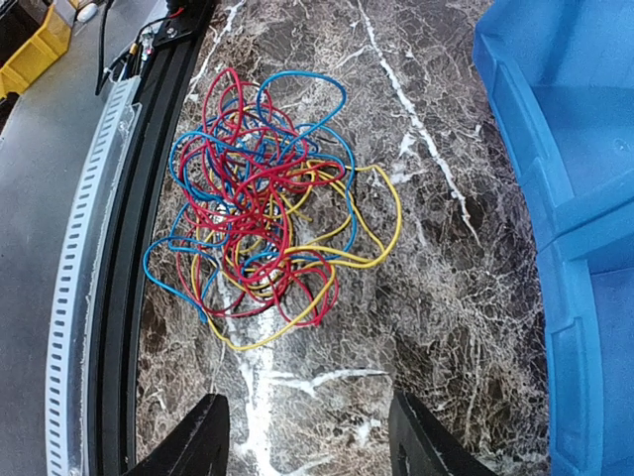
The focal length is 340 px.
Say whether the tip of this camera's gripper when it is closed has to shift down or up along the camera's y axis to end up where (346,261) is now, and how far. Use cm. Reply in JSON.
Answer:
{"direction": "up", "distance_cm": 3.8}

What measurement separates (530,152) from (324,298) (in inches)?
5.82

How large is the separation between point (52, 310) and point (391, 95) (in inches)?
14.44

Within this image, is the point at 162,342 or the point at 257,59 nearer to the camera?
the point at 162,342

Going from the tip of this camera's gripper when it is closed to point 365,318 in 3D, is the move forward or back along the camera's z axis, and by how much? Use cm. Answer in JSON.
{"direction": "forward", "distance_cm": 10.3}

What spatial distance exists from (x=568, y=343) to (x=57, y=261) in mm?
410

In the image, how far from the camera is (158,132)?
0.978ft

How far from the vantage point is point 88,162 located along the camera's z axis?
1.036 feet

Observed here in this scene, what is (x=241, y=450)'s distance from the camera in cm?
18.7

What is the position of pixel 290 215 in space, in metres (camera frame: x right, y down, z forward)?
(-0.012, -0.016, 0.231)

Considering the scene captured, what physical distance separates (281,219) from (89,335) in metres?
0.20

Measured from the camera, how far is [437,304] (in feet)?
0.62

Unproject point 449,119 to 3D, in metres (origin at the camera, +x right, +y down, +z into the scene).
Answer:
(0.104, -0.088, 0.225)

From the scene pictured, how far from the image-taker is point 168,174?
0.28 meters

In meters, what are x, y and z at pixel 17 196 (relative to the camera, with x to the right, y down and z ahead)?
(-0.404, -0.058, 0.350)

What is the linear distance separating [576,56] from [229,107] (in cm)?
29.2

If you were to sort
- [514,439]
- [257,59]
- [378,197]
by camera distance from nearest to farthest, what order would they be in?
1. [514,439]
2. [378,197]
3. [257,59]

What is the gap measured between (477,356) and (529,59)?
207 mm

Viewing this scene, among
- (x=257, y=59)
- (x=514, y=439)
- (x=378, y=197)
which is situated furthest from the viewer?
(x=257, y=59)

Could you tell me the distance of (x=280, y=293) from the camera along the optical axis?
21.1 cm

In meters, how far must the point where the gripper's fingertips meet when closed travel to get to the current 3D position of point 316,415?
0.11

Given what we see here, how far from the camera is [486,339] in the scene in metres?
0.17

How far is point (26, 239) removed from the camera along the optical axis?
31.2cm

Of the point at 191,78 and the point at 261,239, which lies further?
the point at 191,78

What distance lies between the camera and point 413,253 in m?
0.20

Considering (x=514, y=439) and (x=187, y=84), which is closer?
(x=514, y=439)

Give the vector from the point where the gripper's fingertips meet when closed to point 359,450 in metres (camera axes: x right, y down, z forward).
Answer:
(0.030, 0.072, 0.078)
